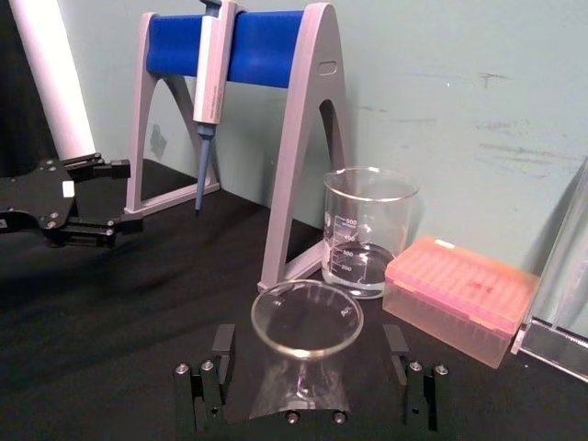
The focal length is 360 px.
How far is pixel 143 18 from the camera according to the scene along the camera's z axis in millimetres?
465

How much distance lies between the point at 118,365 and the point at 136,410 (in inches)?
1.99

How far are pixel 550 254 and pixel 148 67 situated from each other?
504mm

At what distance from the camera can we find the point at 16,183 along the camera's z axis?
300 millimetres

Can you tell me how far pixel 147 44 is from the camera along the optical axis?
465 millimetres

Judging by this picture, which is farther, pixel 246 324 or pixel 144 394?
pixel 246 324

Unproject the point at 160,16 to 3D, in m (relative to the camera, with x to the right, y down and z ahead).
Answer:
(-0.165, -0.257, 0.451)

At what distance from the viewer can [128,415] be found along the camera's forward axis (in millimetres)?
258

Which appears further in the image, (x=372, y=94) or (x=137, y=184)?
(x=137, y=184)

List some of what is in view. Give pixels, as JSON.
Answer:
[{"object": "glass", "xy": [306, 322]}]

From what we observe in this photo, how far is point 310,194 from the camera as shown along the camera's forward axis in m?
0.507

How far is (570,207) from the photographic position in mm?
305

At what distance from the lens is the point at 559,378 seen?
0.292m

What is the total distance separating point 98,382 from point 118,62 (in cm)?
67.8

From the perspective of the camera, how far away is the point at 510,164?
328mm

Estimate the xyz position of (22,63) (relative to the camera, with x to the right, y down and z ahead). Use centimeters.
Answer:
(-60.5, -35.3, 80.6)

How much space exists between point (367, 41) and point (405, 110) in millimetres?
83
